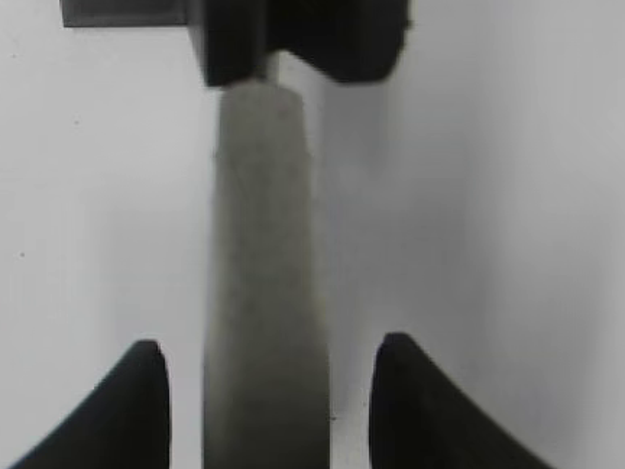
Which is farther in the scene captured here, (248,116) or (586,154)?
(586,154)

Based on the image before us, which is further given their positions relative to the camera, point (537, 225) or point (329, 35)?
point (537, 225)

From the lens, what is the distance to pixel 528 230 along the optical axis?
218 millimetres

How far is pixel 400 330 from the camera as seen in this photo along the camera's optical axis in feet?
0.729

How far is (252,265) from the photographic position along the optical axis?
0.080 m

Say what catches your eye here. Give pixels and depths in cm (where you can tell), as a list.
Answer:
- black knife holder [301,6]
- grey knife handle [265,361]: 8.4 cm

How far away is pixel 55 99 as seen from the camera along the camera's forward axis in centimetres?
18.0

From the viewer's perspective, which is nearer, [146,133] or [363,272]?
[146,133]

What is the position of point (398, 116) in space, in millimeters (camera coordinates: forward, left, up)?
(198, -24, 33)

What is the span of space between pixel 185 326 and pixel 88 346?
0.029 metres

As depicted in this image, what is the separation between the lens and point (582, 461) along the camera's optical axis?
25.4 cm

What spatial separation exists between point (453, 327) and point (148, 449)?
14.4 centimetres

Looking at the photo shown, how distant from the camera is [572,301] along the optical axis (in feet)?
0.754

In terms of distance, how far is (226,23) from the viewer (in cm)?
6.7

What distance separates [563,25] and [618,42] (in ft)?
0.057

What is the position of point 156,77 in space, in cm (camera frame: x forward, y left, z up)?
(18.3, 4.0, 4.0)

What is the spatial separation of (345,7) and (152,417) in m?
0.062

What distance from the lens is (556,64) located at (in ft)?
0.658
